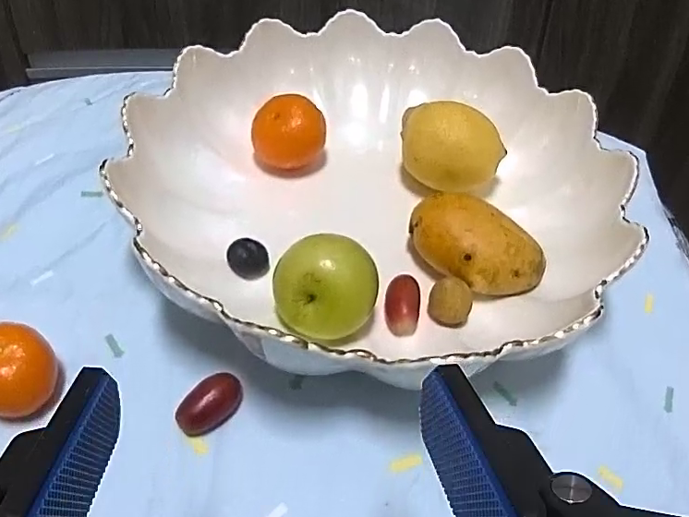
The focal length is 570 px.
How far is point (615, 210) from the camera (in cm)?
25.9
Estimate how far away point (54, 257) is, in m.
0.318
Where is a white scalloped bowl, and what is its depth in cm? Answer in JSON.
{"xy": [191, 186], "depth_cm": 33.0}
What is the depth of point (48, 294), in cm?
29.7
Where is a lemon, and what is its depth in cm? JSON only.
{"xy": [453, 145], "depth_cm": 30.7}
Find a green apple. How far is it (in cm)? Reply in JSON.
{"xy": [324, 282], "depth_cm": 24.4}
